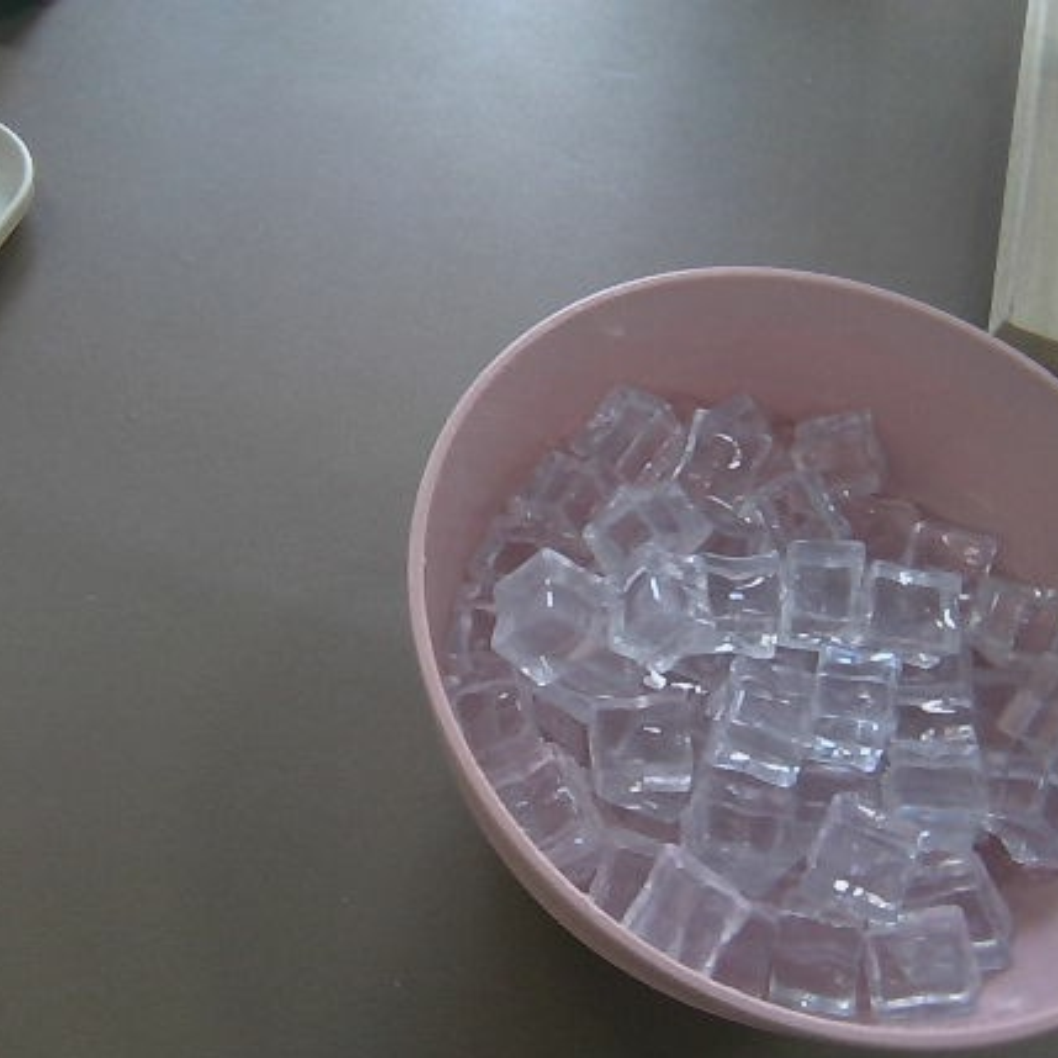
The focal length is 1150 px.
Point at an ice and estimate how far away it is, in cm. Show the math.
Position in the image: (926, 975)
Opposite edges: (866, 968), (976, 958)
Apparent size = sqrt((976 - 866)^2 + (968 - 958)^2) = 110 px
True size: about 2.5 cm
Distance from the camera = focal length * true size / apparent size = 1150 * 2.5 / 110 = 26.1 cm
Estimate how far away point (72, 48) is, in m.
0.461
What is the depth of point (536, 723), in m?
0.285
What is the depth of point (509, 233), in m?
0.441
